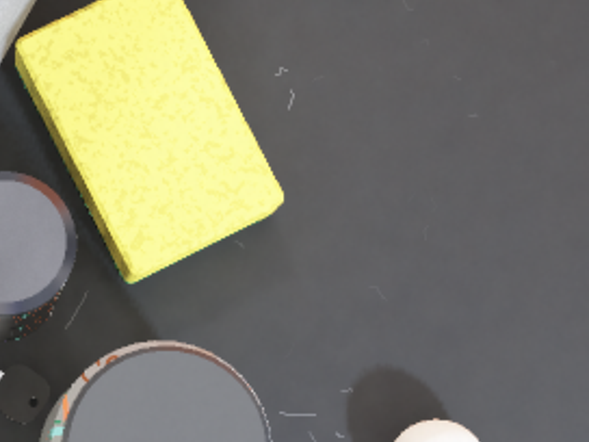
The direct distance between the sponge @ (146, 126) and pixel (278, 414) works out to 139 mm.
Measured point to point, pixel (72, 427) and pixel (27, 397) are 148 mm apart.
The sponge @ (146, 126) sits 785 mm from the camera.
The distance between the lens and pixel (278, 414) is 817 mm.
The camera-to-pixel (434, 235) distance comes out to 840 mm.
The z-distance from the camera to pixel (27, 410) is 794 mm.
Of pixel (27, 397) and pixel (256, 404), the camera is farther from pixel (27, 397).
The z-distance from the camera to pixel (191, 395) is 661 mm.
